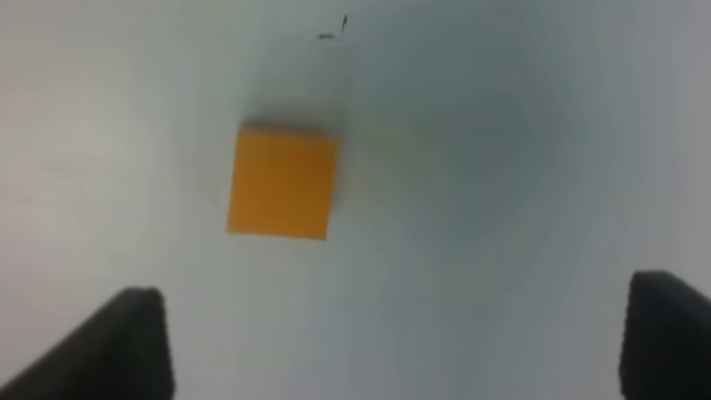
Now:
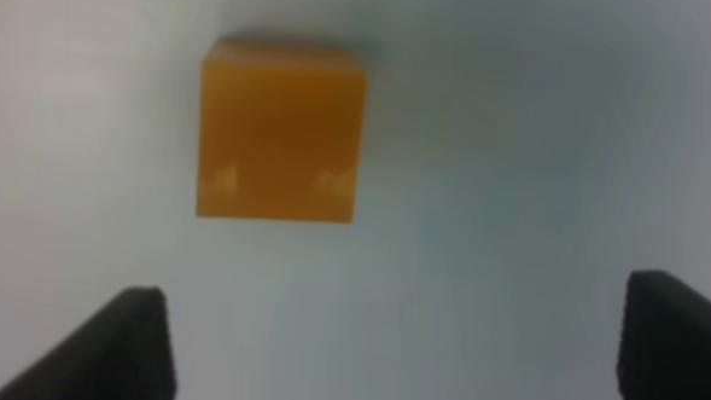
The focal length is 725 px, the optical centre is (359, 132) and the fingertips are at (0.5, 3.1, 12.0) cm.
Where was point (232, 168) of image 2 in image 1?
[253, 199]
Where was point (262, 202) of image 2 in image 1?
[270, 223]
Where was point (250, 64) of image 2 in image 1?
[267, 134]
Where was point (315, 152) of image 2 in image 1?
[305, 192]
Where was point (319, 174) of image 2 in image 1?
[306, 206]
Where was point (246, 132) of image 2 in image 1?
[262, 177]
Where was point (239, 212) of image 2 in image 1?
[255, 228]
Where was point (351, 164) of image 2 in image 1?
[327, 201]
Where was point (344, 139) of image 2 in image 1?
[323, 184]
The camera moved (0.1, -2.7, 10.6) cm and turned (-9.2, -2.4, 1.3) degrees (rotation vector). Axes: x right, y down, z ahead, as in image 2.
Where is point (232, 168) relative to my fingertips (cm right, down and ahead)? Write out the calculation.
In image 1: (253, 199)
Lens distortion: small
Corrected for the turn = (253, 199) rotated by (9.2, 2.4, -1.3) degrees = (284, 84)
Parallax in y = 84 - 168 = -84 px
Pixels from centre = 84 - 132 = -48 px
Depth = (focal length * move down - pixels from centre * move ahead) / parallax = (725 * (-2.7) - (-48) * 10.6) / (-84) = (-1957.5 - (-508.8)) / (-84) = -1448.7 / (-84) = 17.2 cm
Right of the camera = (x - centre x) * depth / focal length = (232 - 359) * 17.2 / 725 = -3.0 cm
Down from the camera = (y - centre y) * depth / focal length = (168 - 132) * 17.2 / 725 = 0.9 cm
From the fingertips = (right, down, depth) - fingertips = (-3.0, 0.9, 17.2) - (0.5, 3.1, 12.0) = (-3.5, -2.2, 5.2) cm
Between the fingers? no
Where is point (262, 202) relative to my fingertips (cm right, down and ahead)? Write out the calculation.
In image 1: (270, 223)
Lens distortion: small
Corrected for the turn = (270, 223) rotated by (9.2, 2.4, -1.3) degrees = (302, 108)
Parallax in y = 108 - 202 = -94 px
Pixels from centre = 108 - 132 = -24 px
Depth = (focal length * move down - pixels from centre * move ahead) / parallax = (725 * (-2.7) - (-24) * 10.6) / (-94) = (-1957.5 - (-254.4)) / (-94) = -1703.1 / (-94) = 18.1 cm
Right of the camera = (x - centre x) * depth / focal length = (262 - 359) * 18.1 / 725 = -2.4 cm
Down from the camera = (y - centre y) * depth / focal length = (202 - 132) * 18.1 / 725 = 1.7 cm
From the fingertips = (right, down, depth) - fingertips = (-2.4, 1.7, 18.1) - (0.5, 3.1, 12.0) = (-2.9, -1.4, 6.1) cm
Between the fingers? no
